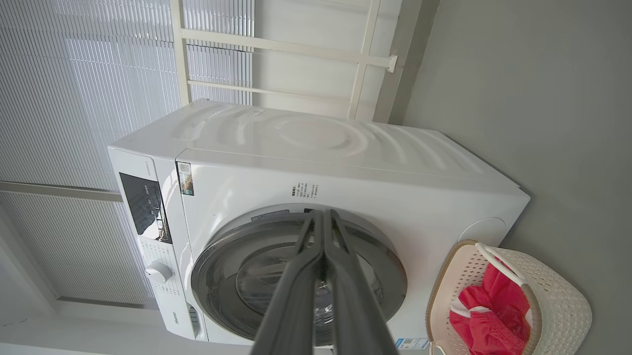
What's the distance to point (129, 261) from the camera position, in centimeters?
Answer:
172.8
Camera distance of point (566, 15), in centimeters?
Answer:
41.7
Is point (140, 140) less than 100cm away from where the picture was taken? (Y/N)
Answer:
Y
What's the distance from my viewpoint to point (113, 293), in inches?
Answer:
73.9
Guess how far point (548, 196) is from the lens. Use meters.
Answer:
0.433
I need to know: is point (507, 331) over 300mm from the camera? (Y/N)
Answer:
Y
